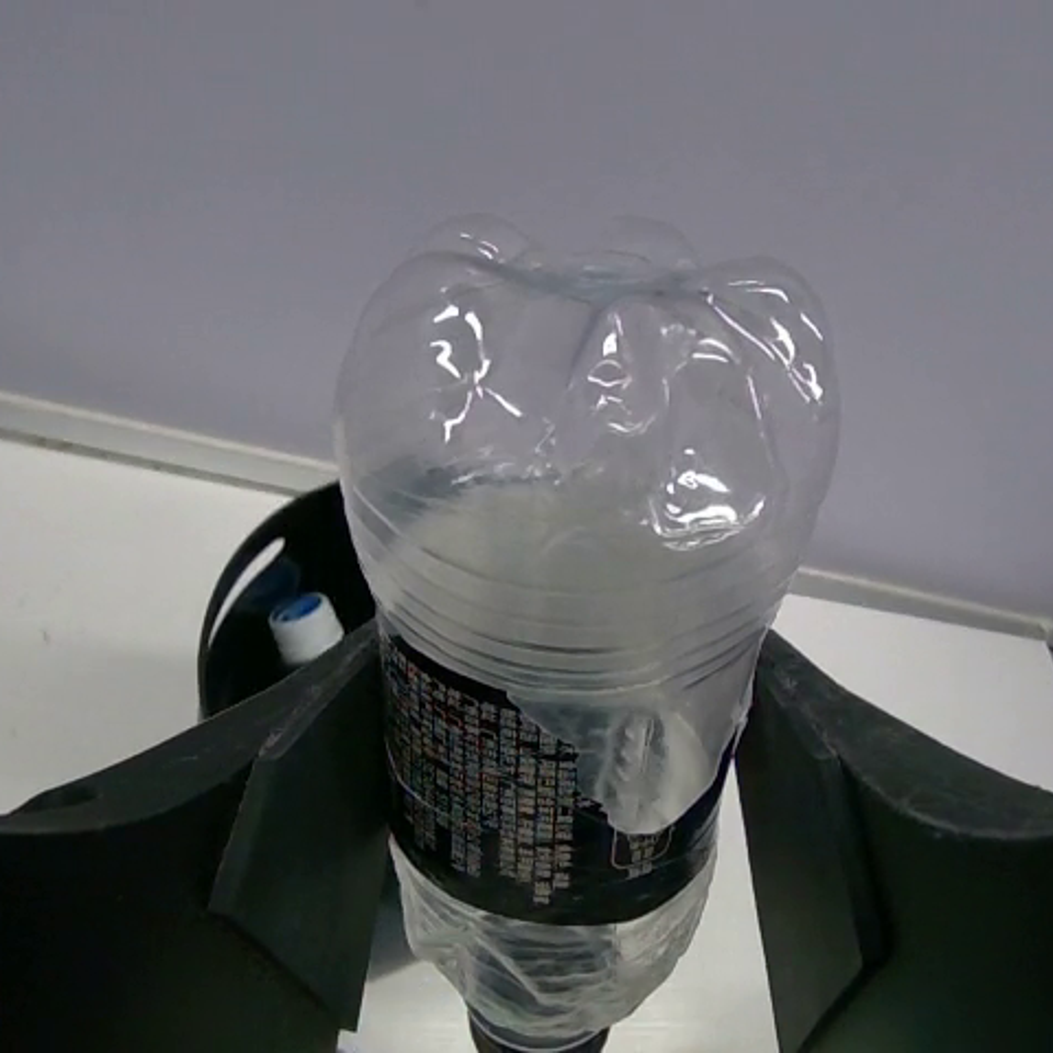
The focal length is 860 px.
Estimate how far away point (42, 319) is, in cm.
53.1
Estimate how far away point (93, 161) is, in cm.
44.7
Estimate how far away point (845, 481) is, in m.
0.732
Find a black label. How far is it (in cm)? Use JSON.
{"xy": [494, 821], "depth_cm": 11.6}
